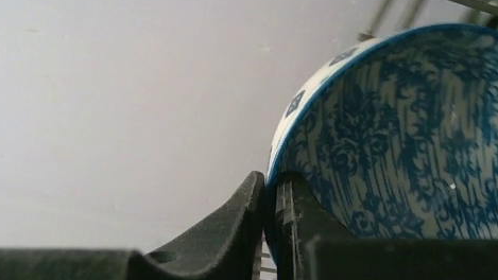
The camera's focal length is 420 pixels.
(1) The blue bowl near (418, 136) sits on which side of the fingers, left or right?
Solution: right
